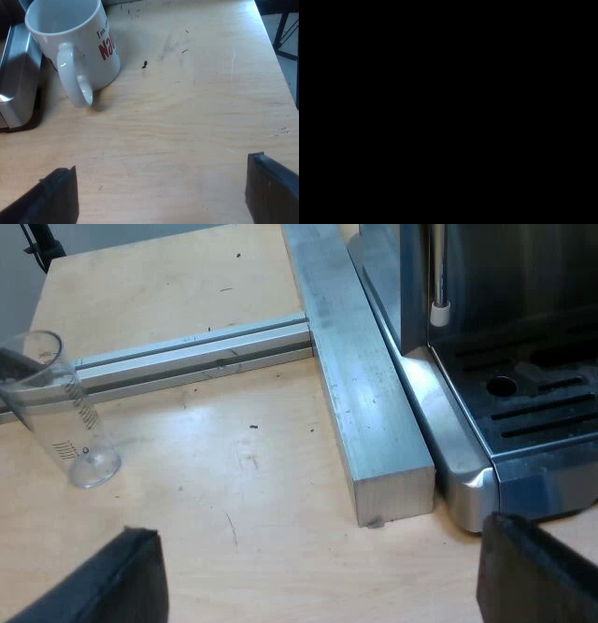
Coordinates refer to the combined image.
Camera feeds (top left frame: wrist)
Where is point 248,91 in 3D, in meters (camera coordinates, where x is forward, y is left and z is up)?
(0.328, -0.108, 0.029)

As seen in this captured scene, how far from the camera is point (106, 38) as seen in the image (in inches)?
12.48

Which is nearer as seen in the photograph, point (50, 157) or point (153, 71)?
point (50, 157)

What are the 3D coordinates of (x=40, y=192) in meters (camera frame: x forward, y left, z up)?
(0.084, 0.033, -0.022)

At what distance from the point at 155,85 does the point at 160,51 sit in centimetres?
5.8

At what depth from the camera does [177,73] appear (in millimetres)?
357

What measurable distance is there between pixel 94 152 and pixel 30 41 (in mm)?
159

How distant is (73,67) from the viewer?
279mm

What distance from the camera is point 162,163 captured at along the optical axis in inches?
11.59

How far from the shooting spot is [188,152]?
29.7 cm

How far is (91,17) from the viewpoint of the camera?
0.937 ft

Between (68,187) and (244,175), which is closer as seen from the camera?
(68,187)

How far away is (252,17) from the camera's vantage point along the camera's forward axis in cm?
39.2

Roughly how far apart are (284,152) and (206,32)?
0.627ft

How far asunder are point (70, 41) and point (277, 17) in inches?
51.38

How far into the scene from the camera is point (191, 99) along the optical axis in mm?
333

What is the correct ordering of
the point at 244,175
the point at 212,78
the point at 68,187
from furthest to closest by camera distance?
the point at 212,78 → the point at 244,175 → the point at 68,187
